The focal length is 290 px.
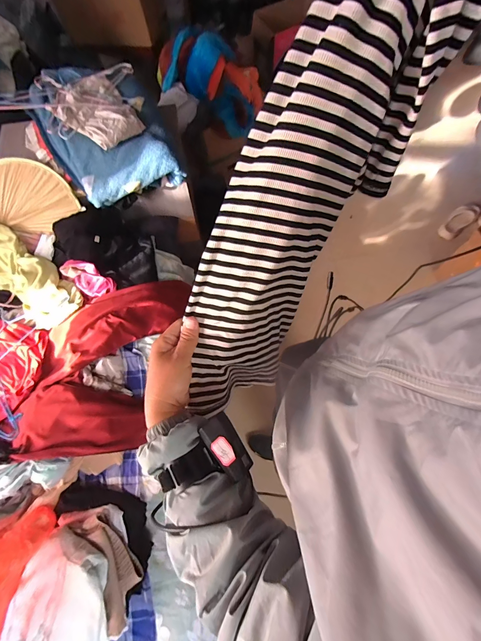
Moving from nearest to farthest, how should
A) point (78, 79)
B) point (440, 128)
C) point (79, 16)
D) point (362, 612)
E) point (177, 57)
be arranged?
point (362, 612), point (78, 79), point (177, 57), point (79, 16), point (440, 128)

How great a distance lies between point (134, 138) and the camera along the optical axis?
84.8 centimetres

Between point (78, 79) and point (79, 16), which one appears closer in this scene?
point (78, 79)

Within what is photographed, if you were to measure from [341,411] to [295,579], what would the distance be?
5.64 inches

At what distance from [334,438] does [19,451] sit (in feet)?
2.795

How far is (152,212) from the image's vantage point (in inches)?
43.20

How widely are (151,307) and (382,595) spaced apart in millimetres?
930

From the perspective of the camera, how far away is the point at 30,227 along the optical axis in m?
0.965

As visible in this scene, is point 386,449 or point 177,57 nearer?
point 386,449

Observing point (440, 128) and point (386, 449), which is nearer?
point (386, 449)

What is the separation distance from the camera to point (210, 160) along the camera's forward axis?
1.474 m

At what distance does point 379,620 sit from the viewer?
164mm

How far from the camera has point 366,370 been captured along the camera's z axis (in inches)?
12.01

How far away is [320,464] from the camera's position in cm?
25.8

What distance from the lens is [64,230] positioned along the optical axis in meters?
0.935

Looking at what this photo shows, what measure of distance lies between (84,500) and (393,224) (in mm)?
1935

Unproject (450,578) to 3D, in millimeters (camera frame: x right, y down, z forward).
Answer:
(101, 124, 139)

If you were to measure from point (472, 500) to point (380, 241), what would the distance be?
69.47 inches

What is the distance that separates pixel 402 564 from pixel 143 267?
3.276 ft

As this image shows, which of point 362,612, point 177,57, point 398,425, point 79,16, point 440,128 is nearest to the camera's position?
point 362,612

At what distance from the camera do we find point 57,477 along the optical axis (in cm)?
75.5

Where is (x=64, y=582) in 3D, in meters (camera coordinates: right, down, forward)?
(-0.429, 0.639, 0.704)

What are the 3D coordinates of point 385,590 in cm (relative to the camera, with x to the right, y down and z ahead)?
(8.7, 16.2, 17.3)
